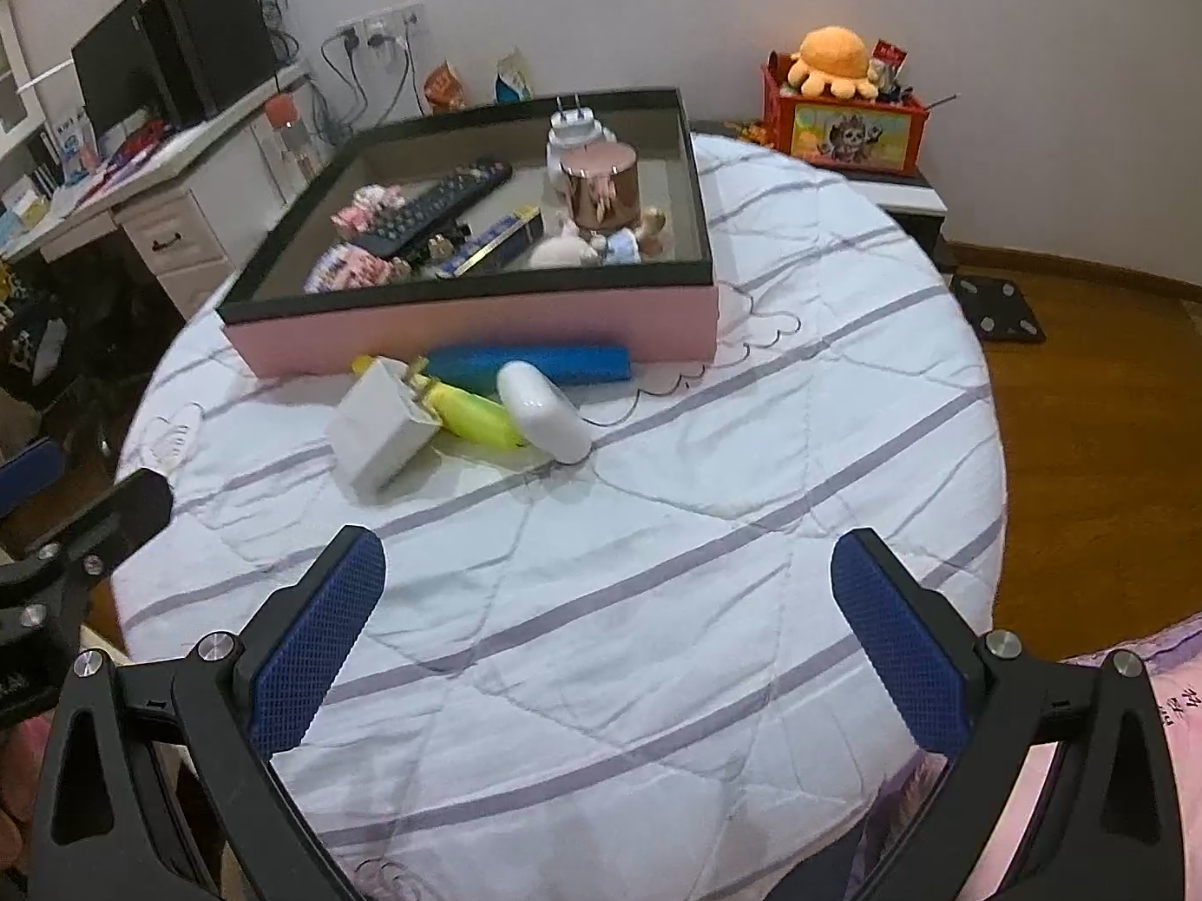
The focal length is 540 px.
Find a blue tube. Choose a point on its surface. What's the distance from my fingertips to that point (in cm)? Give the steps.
Where the fingertips would meet: at (609, 529), depth: about 12.9 cm
Blue tube: at (472, 368), depth: about 25.1 cm
Ahead = object depth - fingertip depth = 25.1 - 12.9 = 12.2 cm
Right of the fingertips: about -6.4 cm
Down from the fingertips: about -4.3 cm
Straight-line distance = sqrt(ahead^2 + right^2 + down^2) = sqrt(12.2^2 + (-6.4)^2 + (-4.3)^2) = 14.4 cm
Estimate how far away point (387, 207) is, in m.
0.364
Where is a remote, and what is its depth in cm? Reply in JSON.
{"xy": [452, 195], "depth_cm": 36.8}
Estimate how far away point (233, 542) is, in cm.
21.7
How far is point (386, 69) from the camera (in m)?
1.099
